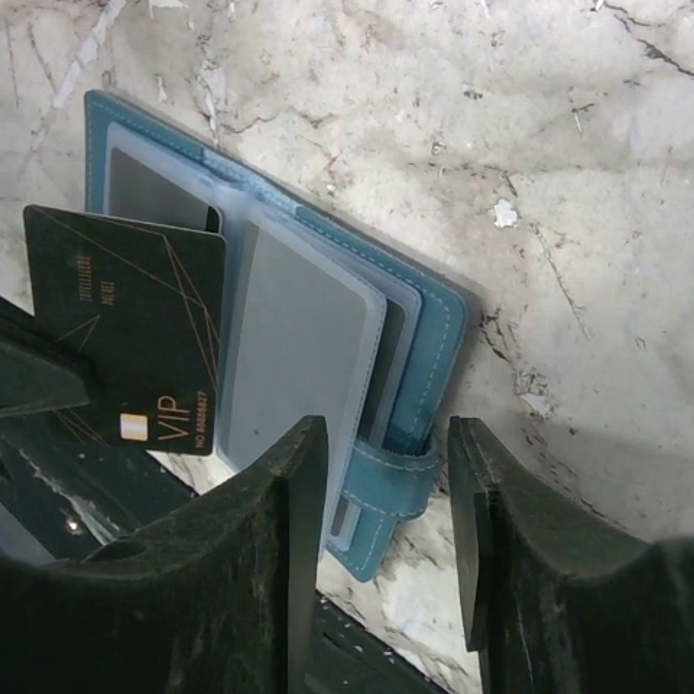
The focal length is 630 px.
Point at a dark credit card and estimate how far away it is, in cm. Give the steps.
Pixel: (126, 275)
Edges: (39, 328), (219, 332)
Size in the image = √((219 − 39)² + (332 − 328)²) = 180 px
Actual size ≈ 5.3 cm
Depth = focal length × actual size / size in the image = 630 × 5.3 / 180 = 18.6 cm
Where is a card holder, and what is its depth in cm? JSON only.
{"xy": [393, 469], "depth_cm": 16.3}
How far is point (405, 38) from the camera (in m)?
0.144
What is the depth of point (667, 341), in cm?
13.0
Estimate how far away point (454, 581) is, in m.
0.186
